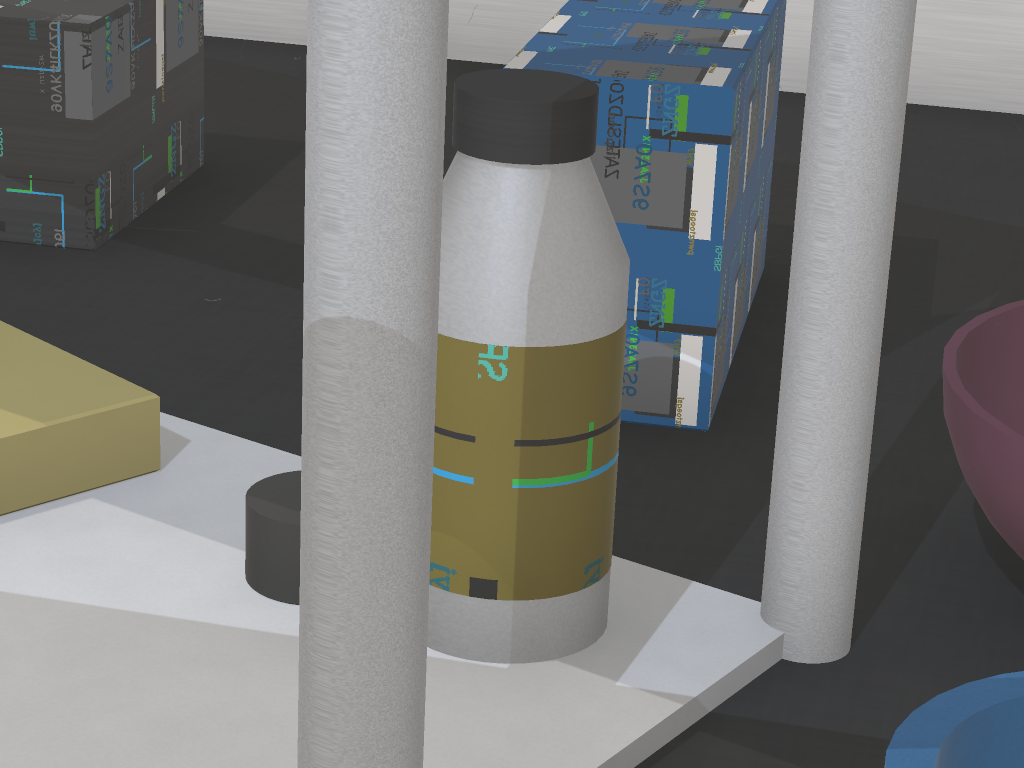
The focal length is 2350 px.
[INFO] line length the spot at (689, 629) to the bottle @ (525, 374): 3.1 in
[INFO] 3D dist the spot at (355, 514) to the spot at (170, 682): 5.5 in
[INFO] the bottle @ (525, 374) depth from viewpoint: 19.0 in
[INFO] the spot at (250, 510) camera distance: 20.8 in
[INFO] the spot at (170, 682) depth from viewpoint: 19.3 in
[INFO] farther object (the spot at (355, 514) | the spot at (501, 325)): the spot at (501, 325)
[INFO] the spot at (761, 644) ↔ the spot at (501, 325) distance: 3.9 in
